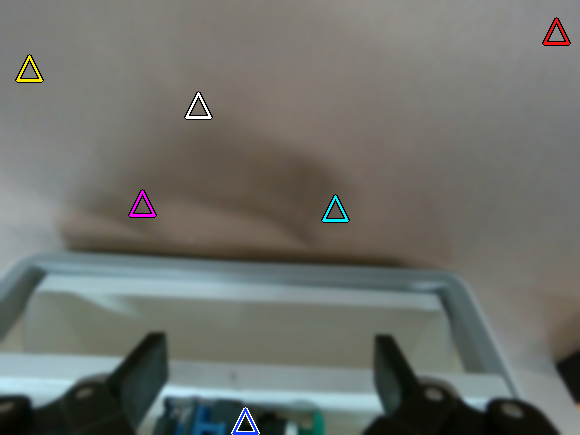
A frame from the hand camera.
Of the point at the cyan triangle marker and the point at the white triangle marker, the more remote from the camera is the point at the cyan triangle marker.
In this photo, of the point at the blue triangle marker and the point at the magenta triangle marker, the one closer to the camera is the point at the blue triangle marker.
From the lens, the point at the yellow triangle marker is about 16.0 centimetres away.
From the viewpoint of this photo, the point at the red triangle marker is 14.1 centimetres away.
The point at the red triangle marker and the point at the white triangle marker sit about 15.5 centimetres from each other.
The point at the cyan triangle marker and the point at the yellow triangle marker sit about 16.4 centimetres from each other.
